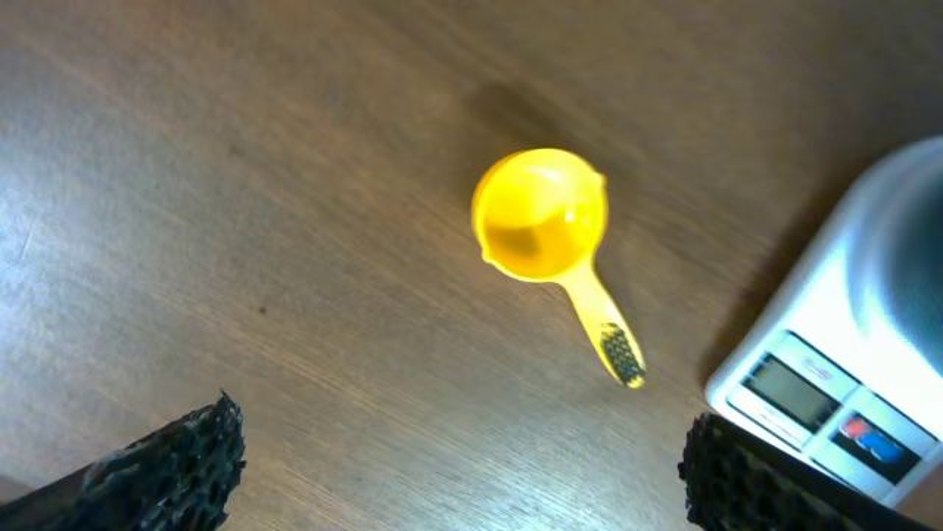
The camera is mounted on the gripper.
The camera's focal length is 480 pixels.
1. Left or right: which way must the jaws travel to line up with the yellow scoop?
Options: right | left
right
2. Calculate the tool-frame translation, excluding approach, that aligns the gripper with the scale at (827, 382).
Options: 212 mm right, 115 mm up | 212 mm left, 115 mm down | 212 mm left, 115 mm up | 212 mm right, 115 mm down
212 mm right, 115 mm down
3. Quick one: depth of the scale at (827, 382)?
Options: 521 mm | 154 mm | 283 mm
283 mm
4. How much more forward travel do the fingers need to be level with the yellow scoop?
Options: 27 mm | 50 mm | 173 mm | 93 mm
173 mm
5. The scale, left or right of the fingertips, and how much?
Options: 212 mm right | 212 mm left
212 mm right
